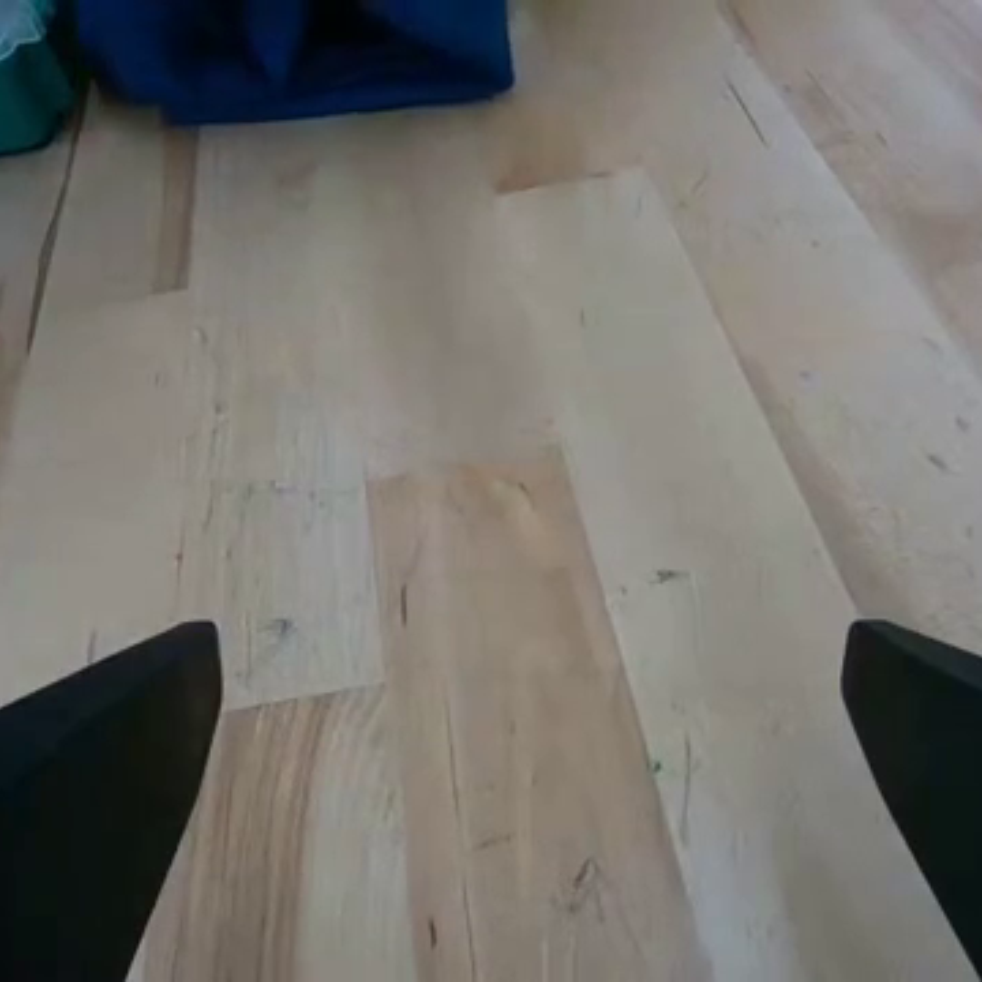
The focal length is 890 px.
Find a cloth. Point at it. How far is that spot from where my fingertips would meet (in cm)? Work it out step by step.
Where the fingertips would meet: pixel (540, 653), depth ≈ 11.0 cm
Cloth: pixel (227, 58), depth ≈ 27.8 cm
Forward = object depth - fingertip depth = 27.8 - 11.0 = 16.8 cm
Right of the fingertips ≈ -8.3 cm
Down from the fingertips ≈ -15.8 cm
Straight-line distance = √(forward² + right² + down²) = √(16.8² + (-8.3)² + (-15.8)²) = 24.5 cm
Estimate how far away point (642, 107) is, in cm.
26.4
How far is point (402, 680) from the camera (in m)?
0.165
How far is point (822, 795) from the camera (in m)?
0.143
